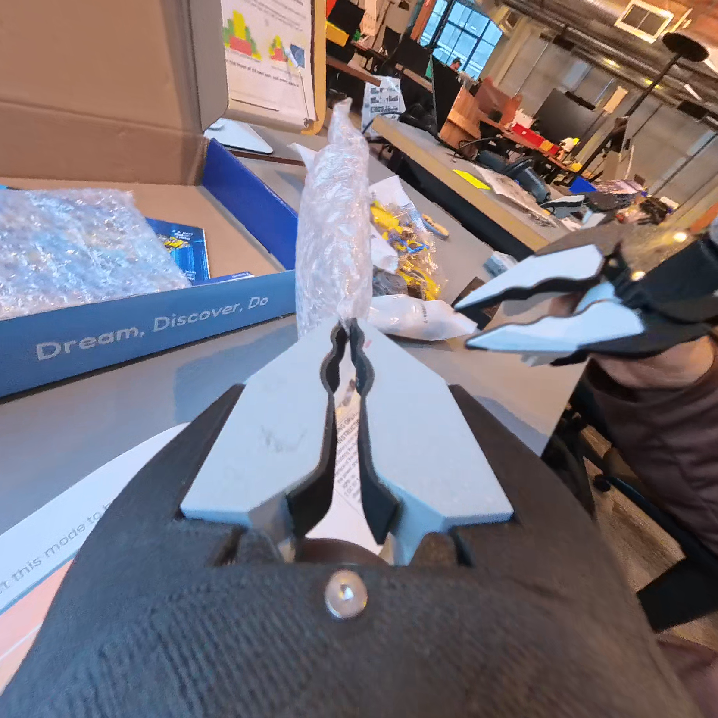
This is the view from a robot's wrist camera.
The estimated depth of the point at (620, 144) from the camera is two hundred sixty-six centimetres.
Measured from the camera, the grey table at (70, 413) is nineteen centimetres away.
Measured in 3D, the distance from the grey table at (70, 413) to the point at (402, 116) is three hundred thirty-eight centimetres.
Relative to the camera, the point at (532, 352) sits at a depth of twenty-three centimetres.
